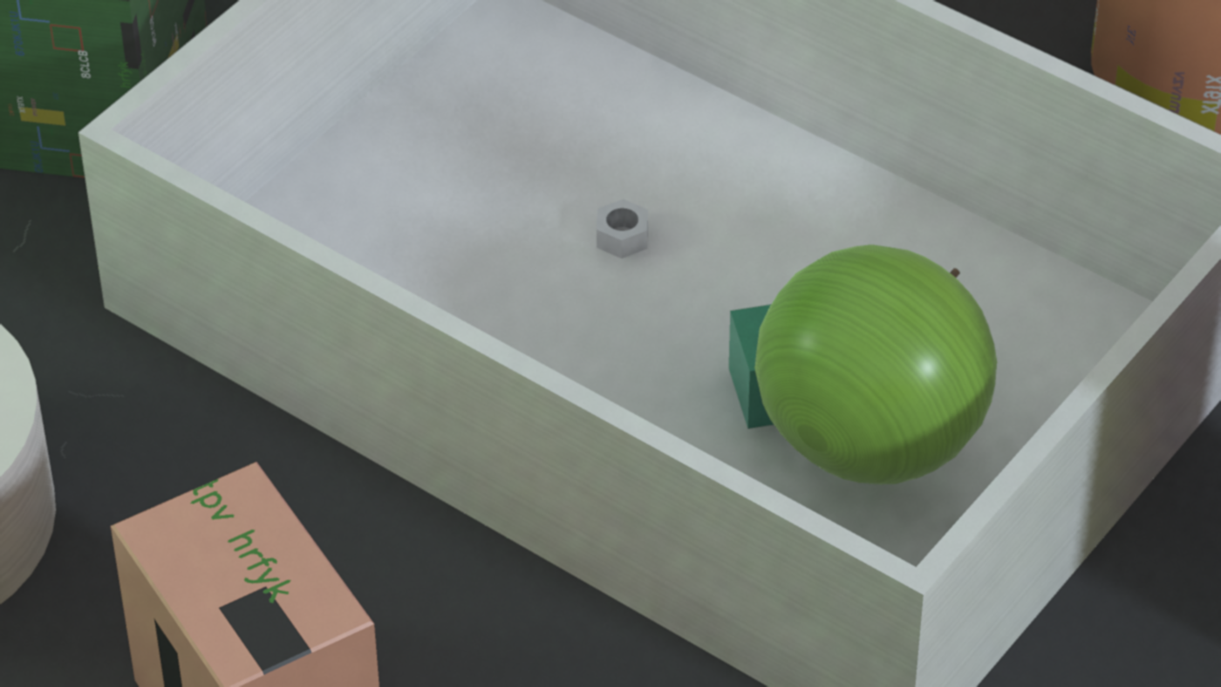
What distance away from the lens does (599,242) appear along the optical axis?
1.167 meters

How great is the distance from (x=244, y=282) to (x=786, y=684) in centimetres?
20.1

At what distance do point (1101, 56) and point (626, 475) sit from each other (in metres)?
0.269

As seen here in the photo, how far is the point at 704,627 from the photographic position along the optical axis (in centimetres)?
105.5

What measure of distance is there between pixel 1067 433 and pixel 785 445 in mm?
118

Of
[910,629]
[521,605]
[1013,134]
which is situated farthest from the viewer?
[1013,134]

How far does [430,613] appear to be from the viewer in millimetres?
1072

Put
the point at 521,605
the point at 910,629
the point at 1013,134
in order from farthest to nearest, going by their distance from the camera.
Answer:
the point at 1013,134 → the point at 521,605 → the point at 910,629

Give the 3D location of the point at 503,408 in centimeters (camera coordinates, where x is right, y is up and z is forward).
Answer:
(-3.0, -1.8, 105.0)

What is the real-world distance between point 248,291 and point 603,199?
0.140 metres

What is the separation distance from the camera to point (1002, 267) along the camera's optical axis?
3.816 feet

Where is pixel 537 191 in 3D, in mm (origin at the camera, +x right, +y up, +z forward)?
(-23, 49, 1188)

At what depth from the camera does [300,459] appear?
1.113 metres

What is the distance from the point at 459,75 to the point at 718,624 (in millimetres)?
256

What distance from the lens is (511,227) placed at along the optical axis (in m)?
1.176

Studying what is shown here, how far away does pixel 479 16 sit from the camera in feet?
4.087

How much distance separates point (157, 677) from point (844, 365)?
210 mm

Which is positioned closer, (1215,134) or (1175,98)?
(1215,134)

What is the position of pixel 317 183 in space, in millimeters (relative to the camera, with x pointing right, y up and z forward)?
(-94, 51, 1190)

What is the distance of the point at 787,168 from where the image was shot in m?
1.194

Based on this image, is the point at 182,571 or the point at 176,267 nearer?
the point at 182,571

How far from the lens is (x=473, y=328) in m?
1.046
